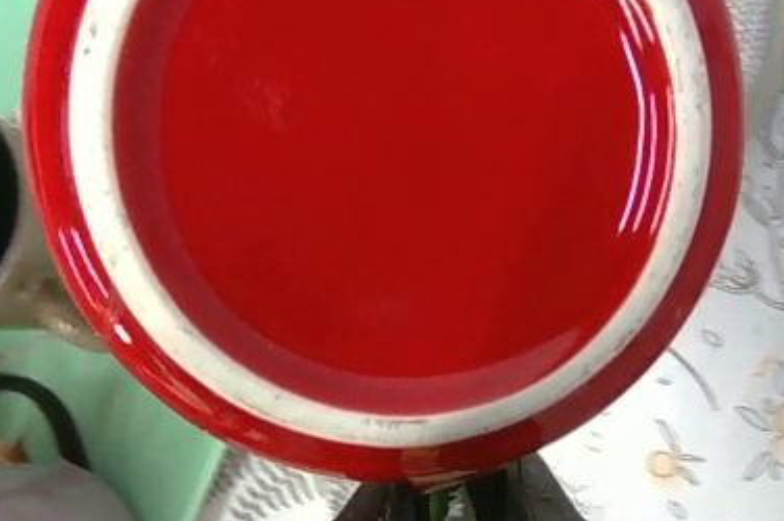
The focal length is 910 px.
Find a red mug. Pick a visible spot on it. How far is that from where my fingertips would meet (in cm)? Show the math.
Where the fingertips would meet: at (462, 463), depth ≈ 14.9 cm
Red mug: at (388, 134), depth ≈ 10.1 cm
Forward = object depth − fingertip depth = 10.1 − 14.9 = -4.8 cm
Right of the fingertips ≈ -0.8 cm
Down from the fingertips ≈ -4.3 cm
Distance = √(forward² + right² + down²) = √((-4.8)² + (-0.8)² + (-4.3)²) = 6.5 cm
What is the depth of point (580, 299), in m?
0.10
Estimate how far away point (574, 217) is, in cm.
10.1
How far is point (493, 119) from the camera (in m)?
0.10
